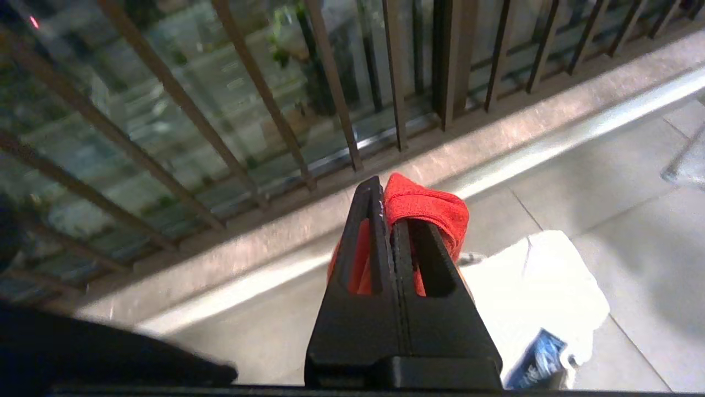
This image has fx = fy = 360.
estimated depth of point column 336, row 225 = 94.4 cm.
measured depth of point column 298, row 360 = 105.6 cm.
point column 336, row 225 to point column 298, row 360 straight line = 44.1 cm.
